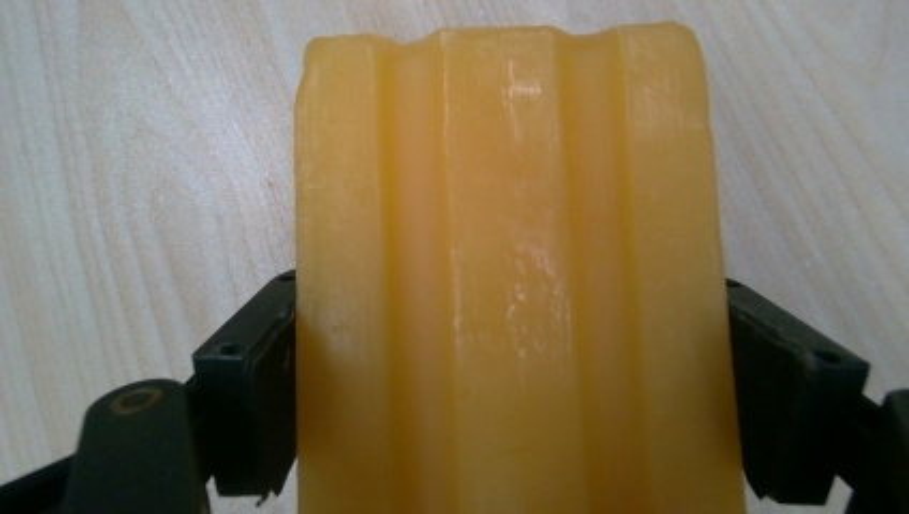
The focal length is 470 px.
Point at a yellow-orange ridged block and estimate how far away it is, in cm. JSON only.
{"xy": [515, 279], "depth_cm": 7.7}
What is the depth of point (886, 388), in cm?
10.2
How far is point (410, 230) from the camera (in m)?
0.08
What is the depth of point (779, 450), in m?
0.07
